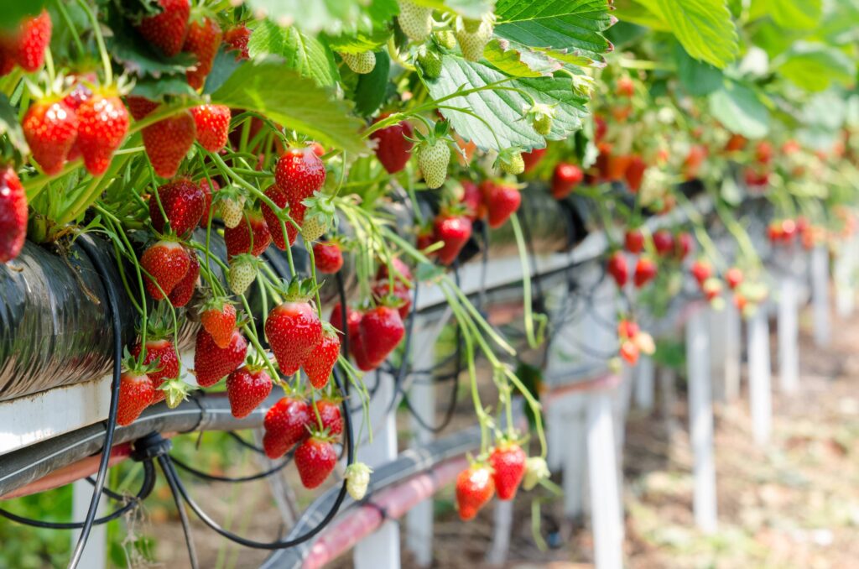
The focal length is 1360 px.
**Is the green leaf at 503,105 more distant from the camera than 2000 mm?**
no

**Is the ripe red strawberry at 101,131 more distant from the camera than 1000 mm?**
no

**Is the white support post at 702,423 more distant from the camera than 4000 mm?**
no

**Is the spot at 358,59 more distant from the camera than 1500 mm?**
no

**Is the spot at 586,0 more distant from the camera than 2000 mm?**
no

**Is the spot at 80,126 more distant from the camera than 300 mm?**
yes

